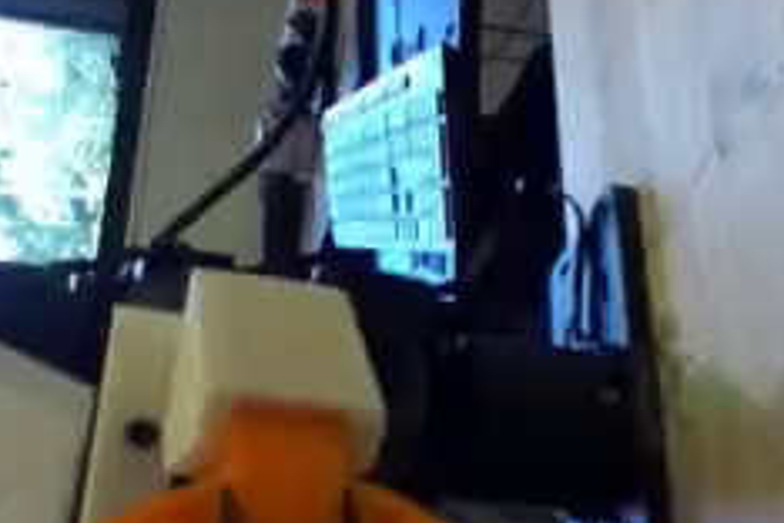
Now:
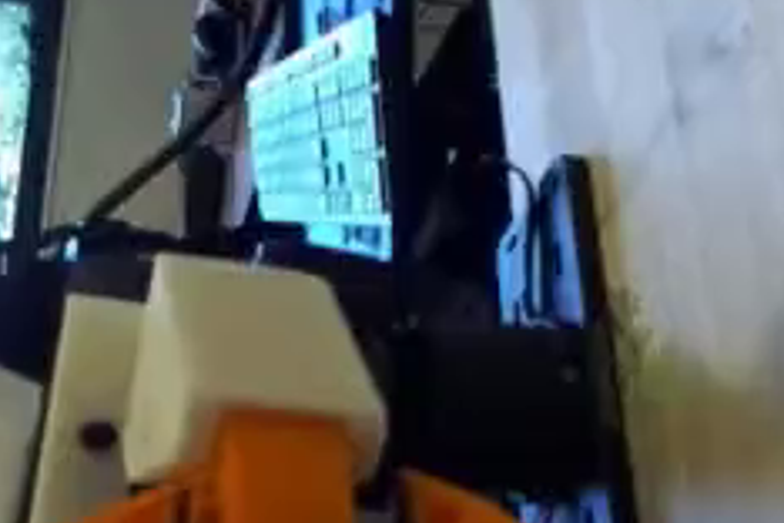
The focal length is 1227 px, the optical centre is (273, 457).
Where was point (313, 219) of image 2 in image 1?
[382, 246]
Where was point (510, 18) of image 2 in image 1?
[569, 53]
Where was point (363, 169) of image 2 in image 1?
[429, 197]
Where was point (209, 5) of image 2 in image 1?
[291, 36]
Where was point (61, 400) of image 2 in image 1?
[109, 401]
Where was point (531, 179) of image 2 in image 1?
[582, 207]
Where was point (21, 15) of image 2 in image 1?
[111, 46]
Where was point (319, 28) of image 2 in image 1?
[393, 60]
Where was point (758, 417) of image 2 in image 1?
out of view
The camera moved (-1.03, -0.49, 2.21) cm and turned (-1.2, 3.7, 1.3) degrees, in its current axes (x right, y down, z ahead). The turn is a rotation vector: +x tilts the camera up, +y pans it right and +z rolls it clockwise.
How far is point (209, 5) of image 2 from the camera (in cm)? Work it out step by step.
Same point in image 1: (291, 36)
Lens distortion: small
With the camera's turn undone = (291, 36) rotated by (1.2, -3.7, -1.3) degrees = (202, 7)
Disparity in x = 202 − 209 = -7 px, too small to triangulate
Estimated depth ≈ 206.5 cm
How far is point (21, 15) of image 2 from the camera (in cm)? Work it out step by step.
Same point in image 1: (111, 46)
Lens distortion: small
With the camera's turn undone = (111, 46) rotated by (1.2, -3.7, -1.3) degrees = (18, 17)
Disparity in x = 18 − 21 = -3 px, too small to triangulate
Estimated depth ≈ 281.8 cm
